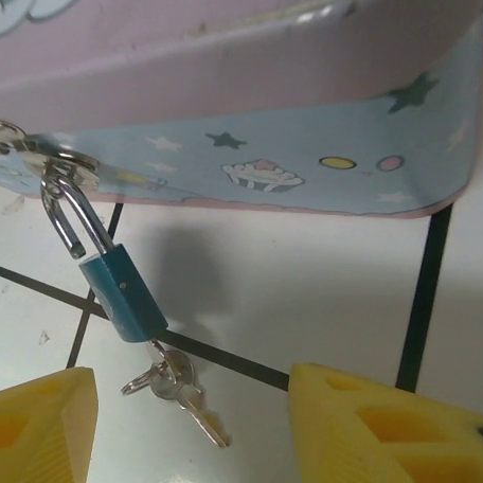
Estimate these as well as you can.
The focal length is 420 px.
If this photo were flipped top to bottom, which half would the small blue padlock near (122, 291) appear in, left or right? Left
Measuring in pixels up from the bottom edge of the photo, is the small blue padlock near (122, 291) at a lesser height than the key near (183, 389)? No
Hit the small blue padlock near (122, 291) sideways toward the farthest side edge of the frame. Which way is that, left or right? Right
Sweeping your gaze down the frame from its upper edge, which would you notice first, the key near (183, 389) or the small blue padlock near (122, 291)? The small blue padlock
